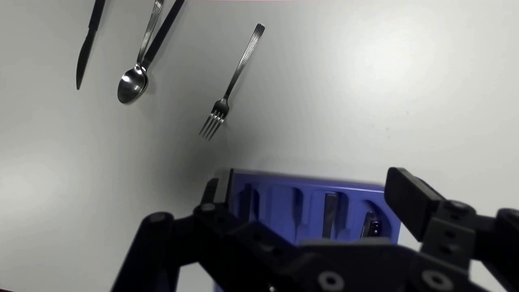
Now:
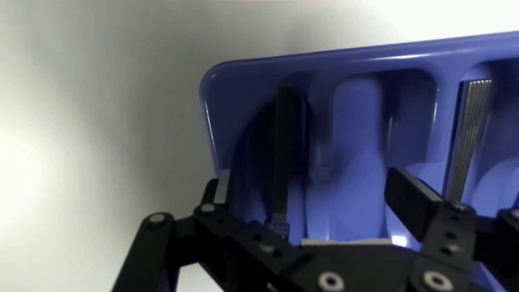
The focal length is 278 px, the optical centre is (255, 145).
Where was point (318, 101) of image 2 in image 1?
[261, 193]
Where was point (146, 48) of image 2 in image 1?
[200, 157]
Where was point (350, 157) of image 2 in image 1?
[279, 217]
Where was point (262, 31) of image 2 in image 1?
[247, 159]
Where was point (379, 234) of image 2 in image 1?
hidden
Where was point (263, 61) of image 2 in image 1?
[243, 175]
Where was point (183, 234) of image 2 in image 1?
on the gripper
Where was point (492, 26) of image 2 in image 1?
[336, 174]
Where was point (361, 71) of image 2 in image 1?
[277, 185]
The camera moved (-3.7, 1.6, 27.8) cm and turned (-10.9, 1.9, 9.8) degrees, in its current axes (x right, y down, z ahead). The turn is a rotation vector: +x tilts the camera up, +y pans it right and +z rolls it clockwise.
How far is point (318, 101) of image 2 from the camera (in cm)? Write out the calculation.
In image 1: (261, 193)
Lens distortion: small
Corrected for the turn = (261, 193) rotated by (10.9, -1.9, -9.8) degrees = (255, 139)
Shift in x = 255 − 318 = -63 px
Pixels from centre = 255 − 255 = 0 px
Depth = (focal length × move right − pixels from centre × move ahead) ÷ shift = (278 × (-3.7) − 0 × 27.8) ÷ (-63) = (-1028.6 − 0) ÷ (-63) = -1028.6 ÷ (-63) = 16.3 cm
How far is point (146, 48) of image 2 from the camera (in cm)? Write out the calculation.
In image 1: (200, 157)
Lens distortion: small
Corrected for the turn = (200, 157) rotated by (10.9, -1.9, -9.8) degrees = (188, 114)
Shift in y = 114 − 48 = 66 px
Pixels from centre = 114 − 145 = -31 px
Depth = (focal length × move down − pixels from centre × move ahead) ÷ shift = (278 × 1.6 − (-31) × 27.8) ÷ 66 = (444.8 − (-861.8)) ÷ 66 = 1306.6 ÷ 66 = 19.8 cm
